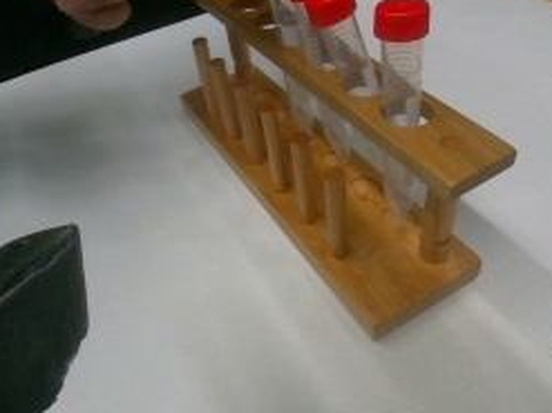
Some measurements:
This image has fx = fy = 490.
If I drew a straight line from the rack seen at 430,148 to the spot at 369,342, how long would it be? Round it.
10cm
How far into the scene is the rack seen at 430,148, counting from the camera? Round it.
20cm
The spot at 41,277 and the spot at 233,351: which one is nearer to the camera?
the spot at 41,277
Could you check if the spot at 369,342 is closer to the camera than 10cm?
no
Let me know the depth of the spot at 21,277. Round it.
7cm
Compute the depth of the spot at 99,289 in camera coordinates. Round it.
27cm
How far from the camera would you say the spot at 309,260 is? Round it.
26cm
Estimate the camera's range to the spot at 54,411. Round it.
22cm
